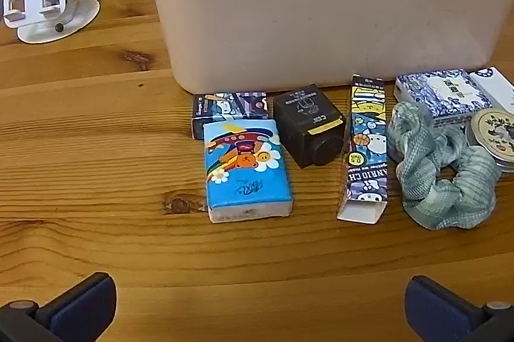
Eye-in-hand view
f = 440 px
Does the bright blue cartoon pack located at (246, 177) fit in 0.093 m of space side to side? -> yes
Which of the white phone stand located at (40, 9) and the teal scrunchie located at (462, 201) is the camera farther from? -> The farther one is the white phone stand.
